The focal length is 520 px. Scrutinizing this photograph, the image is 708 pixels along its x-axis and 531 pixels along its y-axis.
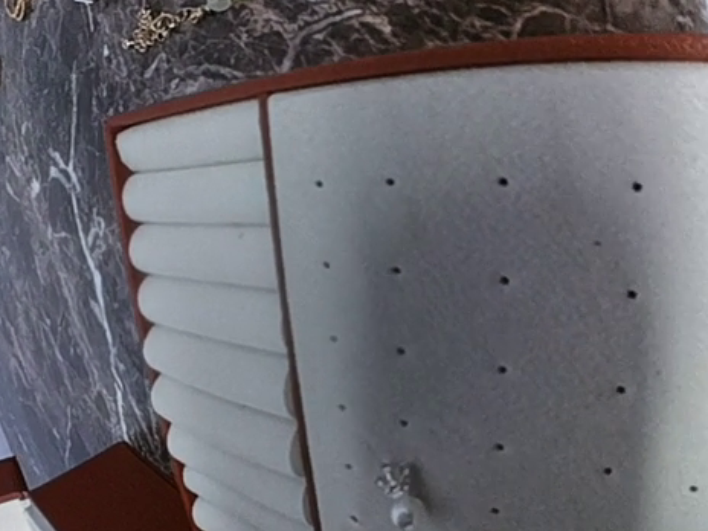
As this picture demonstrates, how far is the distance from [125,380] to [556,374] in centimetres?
19.1

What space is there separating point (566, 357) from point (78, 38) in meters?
0.196

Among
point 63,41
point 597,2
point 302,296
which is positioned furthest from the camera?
point 63,41

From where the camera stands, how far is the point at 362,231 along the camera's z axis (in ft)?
0.285

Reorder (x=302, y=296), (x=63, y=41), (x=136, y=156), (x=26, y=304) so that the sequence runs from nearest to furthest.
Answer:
1. (x=302, y=296)
2. (x=136, y=156)
3. (x=63, y=41)
4. (x=26, y=304)

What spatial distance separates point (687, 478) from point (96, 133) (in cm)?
20.0

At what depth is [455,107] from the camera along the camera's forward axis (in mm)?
72

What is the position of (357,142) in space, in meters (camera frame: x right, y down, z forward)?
(0.001, -0.020, 0.083)

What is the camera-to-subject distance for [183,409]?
0.447 ft

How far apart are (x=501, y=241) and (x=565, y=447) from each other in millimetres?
34

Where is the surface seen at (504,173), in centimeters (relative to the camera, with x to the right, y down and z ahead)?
(2.1, -1.3, 7.0)

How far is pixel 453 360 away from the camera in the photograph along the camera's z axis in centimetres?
8.3

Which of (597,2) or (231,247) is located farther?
(231,247)

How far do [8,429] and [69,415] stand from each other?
0.804 ft

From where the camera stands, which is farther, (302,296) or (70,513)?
(70,513)

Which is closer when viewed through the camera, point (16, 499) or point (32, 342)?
point (16, 499)

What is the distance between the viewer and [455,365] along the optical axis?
8.3cm

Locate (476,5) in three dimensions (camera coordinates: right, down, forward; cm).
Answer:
(2.3, -4.8, 8.7)

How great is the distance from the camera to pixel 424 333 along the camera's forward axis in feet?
0.277

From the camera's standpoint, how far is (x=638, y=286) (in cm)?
6.2

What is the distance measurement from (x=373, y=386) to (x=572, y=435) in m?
0.037

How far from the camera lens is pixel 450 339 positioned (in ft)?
0.269

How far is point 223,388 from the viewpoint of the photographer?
0.407 feet
